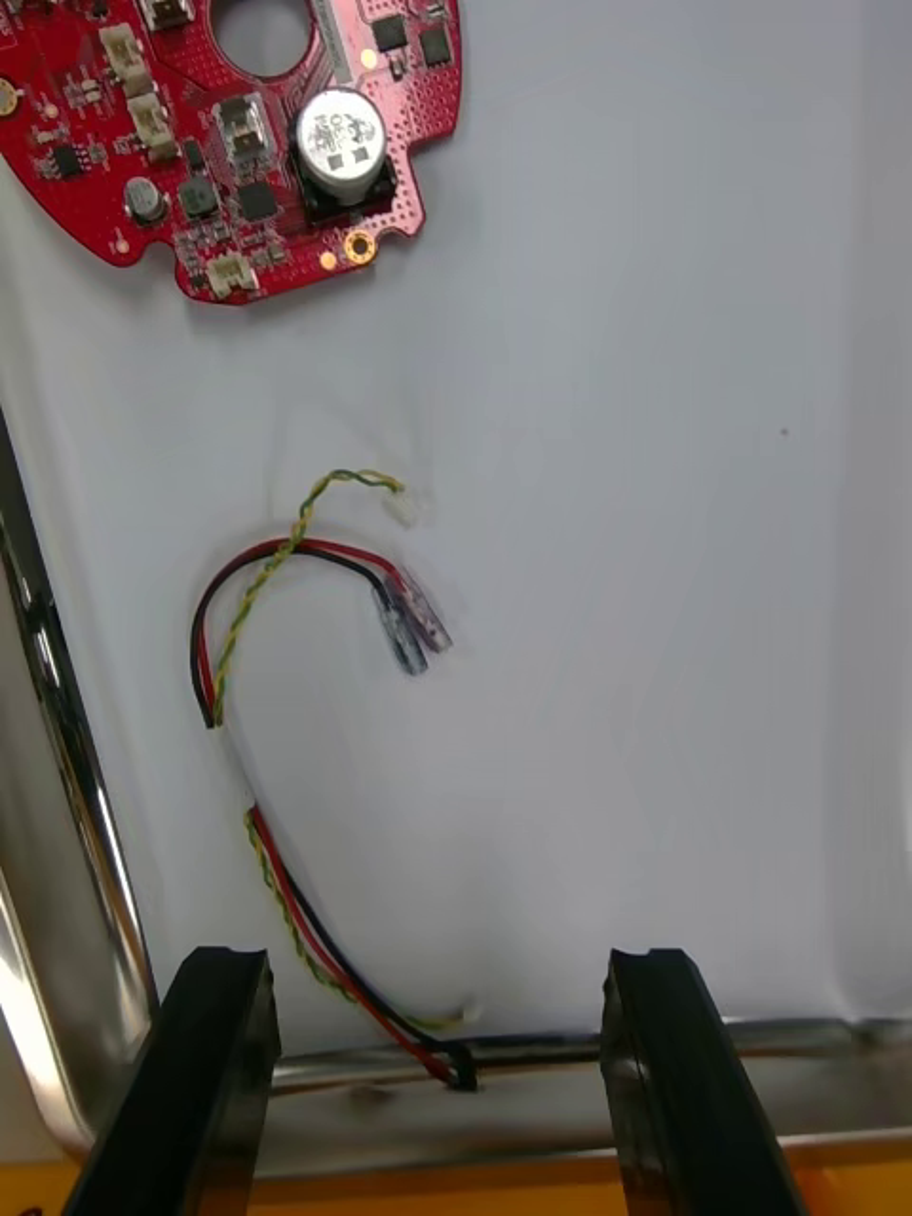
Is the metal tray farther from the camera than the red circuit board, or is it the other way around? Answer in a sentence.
Of the metal tray and the red circuit board, the one sitting further away is the metal tray.
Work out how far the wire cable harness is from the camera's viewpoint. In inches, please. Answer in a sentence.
From where the picture was taken, the wire cable harness is about 7 inches away.
